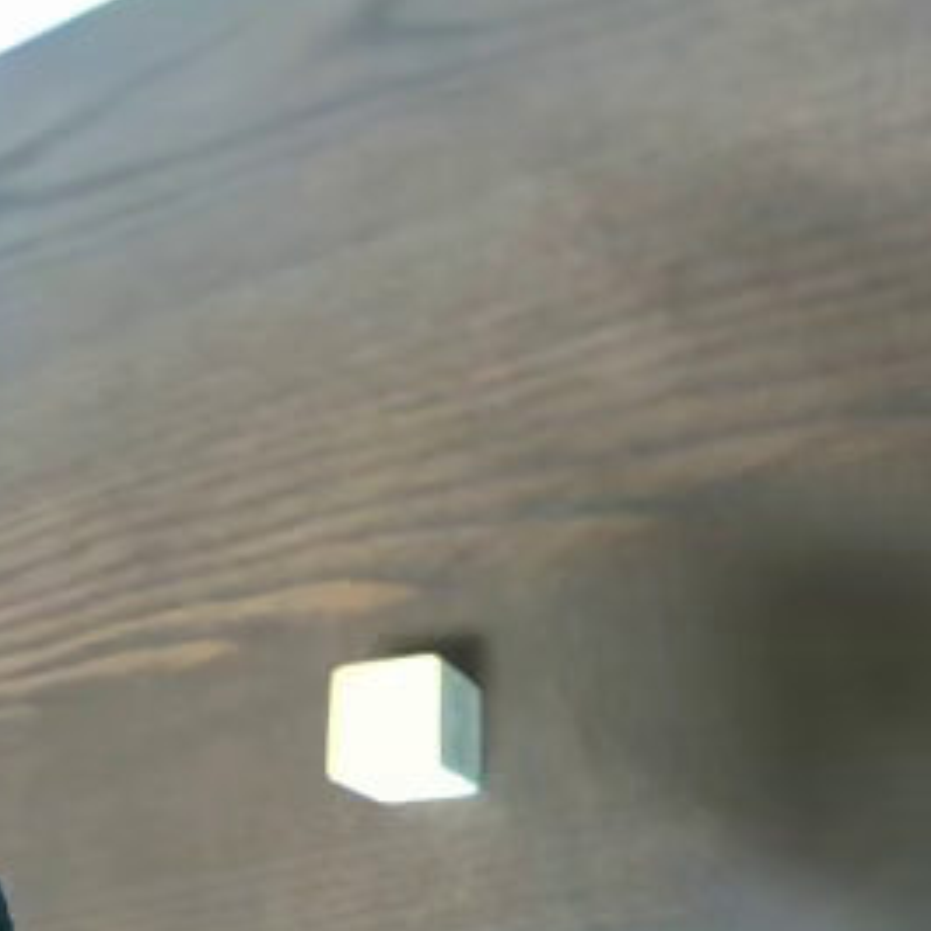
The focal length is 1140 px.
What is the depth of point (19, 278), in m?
0.464
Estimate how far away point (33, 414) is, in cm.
42.6
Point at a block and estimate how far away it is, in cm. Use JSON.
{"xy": [404, 698], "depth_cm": 28.8}
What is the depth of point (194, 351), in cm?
41.0
